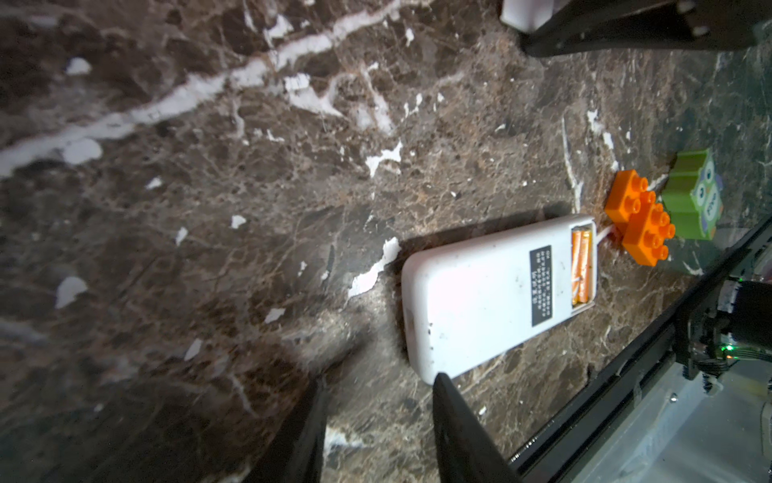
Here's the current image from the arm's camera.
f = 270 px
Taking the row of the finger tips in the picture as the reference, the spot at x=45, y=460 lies below it.
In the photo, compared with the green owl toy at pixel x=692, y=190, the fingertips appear lower.
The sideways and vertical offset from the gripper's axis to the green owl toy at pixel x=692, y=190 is 25.9 cm right and 1.8 cm up.
